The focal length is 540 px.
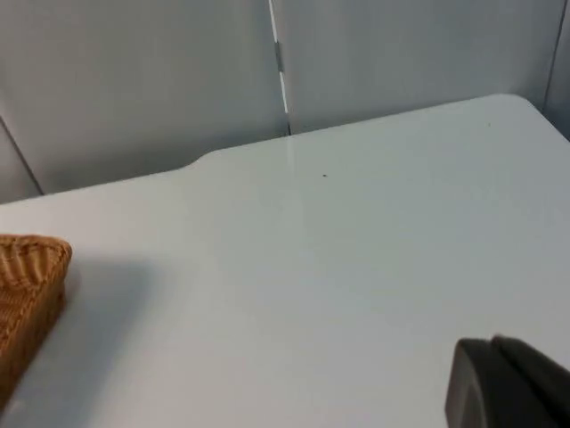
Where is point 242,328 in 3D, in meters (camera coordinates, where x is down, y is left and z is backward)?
(0.108, 0.045, -0.590)

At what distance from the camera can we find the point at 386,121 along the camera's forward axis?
0.856 m

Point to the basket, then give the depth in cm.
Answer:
(27, 268), 64.8 cm

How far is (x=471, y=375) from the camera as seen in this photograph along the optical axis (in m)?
0.105

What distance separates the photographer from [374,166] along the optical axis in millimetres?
775

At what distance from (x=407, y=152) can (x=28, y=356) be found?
0.552m

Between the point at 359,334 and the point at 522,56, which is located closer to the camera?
the point at 359,334

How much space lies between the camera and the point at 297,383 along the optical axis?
0.532 metres

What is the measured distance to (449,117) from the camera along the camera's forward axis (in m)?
0.841

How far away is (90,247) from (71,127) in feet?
0.688

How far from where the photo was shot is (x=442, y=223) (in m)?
0.672

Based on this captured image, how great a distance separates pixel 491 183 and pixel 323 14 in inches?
12.69

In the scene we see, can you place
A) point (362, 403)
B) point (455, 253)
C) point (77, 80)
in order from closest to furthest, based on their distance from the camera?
point (362, 403) → point (455, 253) → point (77, 80)

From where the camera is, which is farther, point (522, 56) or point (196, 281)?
point (522, 56)

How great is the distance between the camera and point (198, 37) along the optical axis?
75.5cm

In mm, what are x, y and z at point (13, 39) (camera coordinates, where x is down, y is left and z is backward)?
(-252, 359, -727)

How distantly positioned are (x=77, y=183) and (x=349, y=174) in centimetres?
44.0

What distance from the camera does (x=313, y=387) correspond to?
0.527m
